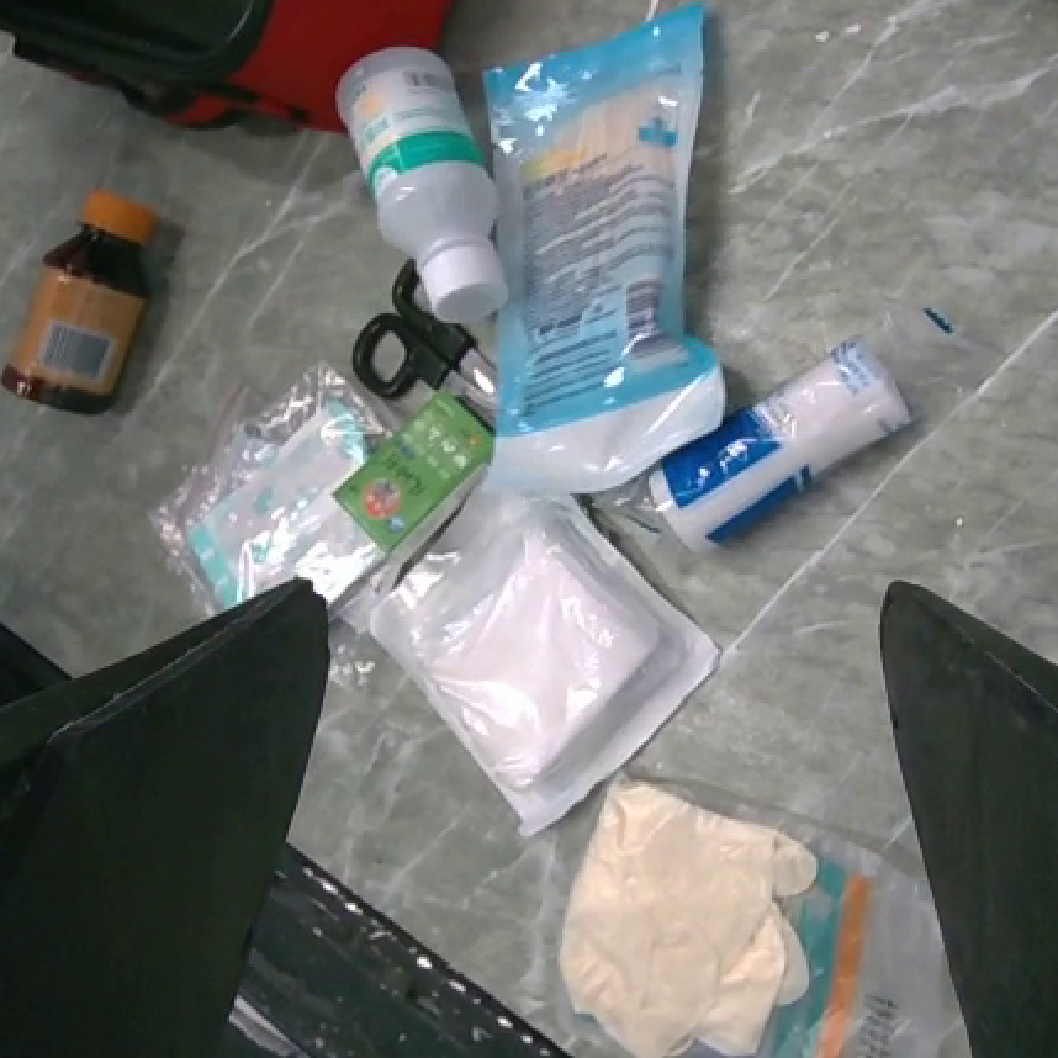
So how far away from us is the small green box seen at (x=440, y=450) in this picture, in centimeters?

Approx. 35.8 cm

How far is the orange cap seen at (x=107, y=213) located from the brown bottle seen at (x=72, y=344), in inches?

Approx. 2.4 in

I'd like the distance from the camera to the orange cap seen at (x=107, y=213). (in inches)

Approx. 17.0 in

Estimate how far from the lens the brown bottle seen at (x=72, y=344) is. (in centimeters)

Approx. 42.8 cm

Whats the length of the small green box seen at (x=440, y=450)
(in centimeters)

Approx. 5.8 cm

